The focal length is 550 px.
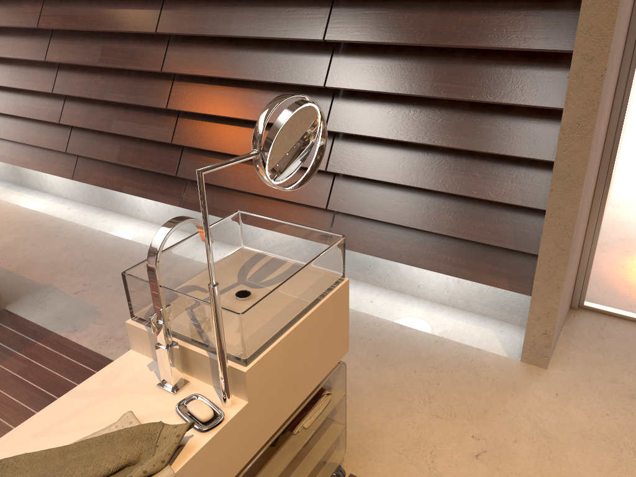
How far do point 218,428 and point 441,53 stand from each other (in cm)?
166

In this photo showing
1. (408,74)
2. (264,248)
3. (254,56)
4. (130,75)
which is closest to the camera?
(264,248)

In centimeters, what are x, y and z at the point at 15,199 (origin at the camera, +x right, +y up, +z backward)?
(-224, 29, -409)

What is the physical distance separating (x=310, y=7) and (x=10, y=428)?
198 centimetres

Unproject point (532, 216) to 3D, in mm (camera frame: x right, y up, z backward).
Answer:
(845, 87, -2170)

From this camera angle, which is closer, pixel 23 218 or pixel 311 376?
pixel 311 376

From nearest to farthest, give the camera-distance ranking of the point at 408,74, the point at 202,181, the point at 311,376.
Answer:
the point at 202,181
the point at 311,376
the point at 408,74

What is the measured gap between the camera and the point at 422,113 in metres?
2.24

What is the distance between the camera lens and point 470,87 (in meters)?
2.06

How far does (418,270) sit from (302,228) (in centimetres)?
138

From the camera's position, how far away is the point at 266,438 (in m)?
1.22

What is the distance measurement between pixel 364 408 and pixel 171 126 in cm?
188

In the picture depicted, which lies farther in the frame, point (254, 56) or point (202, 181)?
point (254, 56)

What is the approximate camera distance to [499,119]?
6.85 feet

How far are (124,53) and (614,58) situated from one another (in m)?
2.38

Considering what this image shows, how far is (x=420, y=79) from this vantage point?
2158mm

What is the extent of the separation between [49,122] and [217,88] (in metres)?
1.58

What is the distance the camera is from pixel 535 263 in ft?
7.33

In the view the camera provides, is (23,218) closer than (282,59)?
No

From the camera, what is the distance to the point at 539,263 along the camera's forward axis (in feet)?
6.48

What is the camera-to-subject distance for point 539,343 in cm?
210

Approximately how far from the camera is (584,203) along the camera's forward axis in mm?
1961

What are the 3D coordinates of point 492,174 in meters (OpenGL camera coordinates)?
(0.69, 0.25, -2.17)
